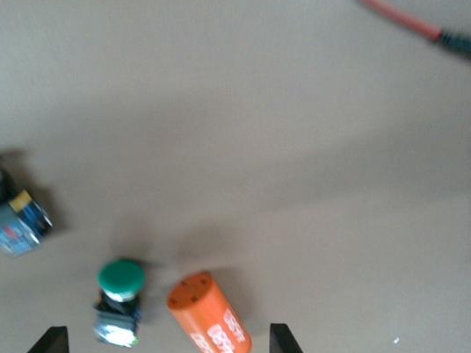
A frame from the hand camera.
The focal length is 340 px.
Approach-axis distance from fingertips to the orange cylinder, please. Measure in mm. Roughly is fine. Tell me briefly.
=> 113 mm along the approach axis.
How far do I shift left or right to line up with the orange cylinder in mm? Roughly is fine. Tell me briefly.
=> Roughly 13 mm to the right for the orange cylinder.
